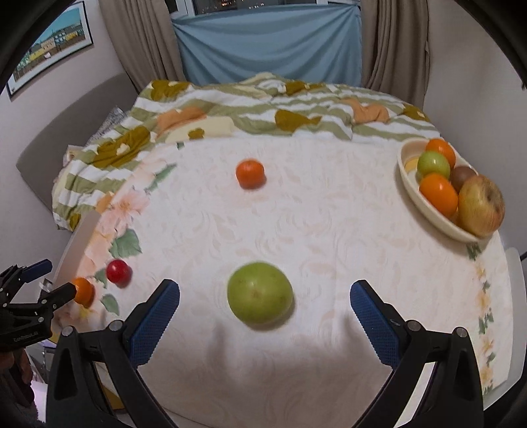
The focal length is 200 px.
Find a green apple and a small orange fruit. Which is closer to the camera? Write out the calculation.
Green apple: pixel (259, 290), depth ≈ 13.8 cm
Small orange fruit: pixel (249, 170), depth ≈ 24.1 cm
Compare the depths: 13.8 < 24.1
Answer: green apple
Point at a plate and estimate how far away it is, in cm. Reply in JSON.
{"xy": [412, 147], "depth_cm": 24.4}
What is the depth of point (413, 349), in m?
0.05
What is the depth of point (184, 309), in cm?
17.7
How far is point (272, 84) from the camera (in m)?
0.92
